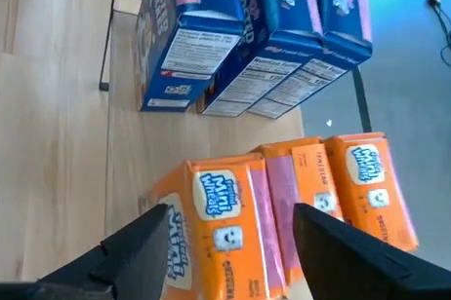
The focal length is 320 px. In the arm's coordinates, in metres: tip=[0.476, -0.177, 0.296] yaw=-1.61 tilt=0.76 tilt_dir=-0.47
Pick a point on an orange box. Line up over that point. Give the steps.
Orange box: pixel (224, 279)
Spot straight below the gripper: (201, 226)
Error right in the image ~ 0.010 m
Error up in the image ~ -0.022 m
Image right, in the arm's axes = (cos(yaw), sin(yaw)) = (cos(-1.61), sin(-1.61)) = (-0.039, -0.999)
Image up, in the arm's axes = (-sin(yaw), cos(yaw)) = (0.999, -0.039)
Move = error right * image right + error up * image up = 0.010 * (-0.039, -0.999) + (-0.022) * (0.999, -0.039) = (-0.022, -0.009) m
Goal = tip + move = (0.476, -0.177) + (-0.022, -0.009) = (0.454, -0.186) m
Length of the move = sqrt((-0.022)**2 + (-0.009)**2) = 0.024 m
Lined up before moving (within 0.02 m)? 0.024 >= 0.02, so no
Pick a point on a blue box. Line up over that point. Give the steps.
Blue box: pixel (346, 26)
Spot straight below the gripper: (201, 226)
Error right in the image ~ 0.100 m
Error up in the image ~ 0.134 m
Image right, in the arm's axes = (cos(yaw), sin(yaw)) = (cos(-1.61), sin(-1.61)) = (-0.039, -0.999)
Image up, in the arm's axes = (-sin(yaw), cos(yaw)) = (0.999, -0.039)
Move = error right * image right + error up * image up = 0.100 * (-0.039, -0.999) + 0.134 * (0.999, -0.039) = (0.130, -0.105) m
Goal = tip + move = (0.476, -0.177) + (0.130, -0.105) = (0.606, -0.282) m
Length of the move = sqrt(0.130**2 + (-0.105)**2) = 0.167 m
Lined up before moving (within 0.02 m)? 0.167 >= 0.02, so no
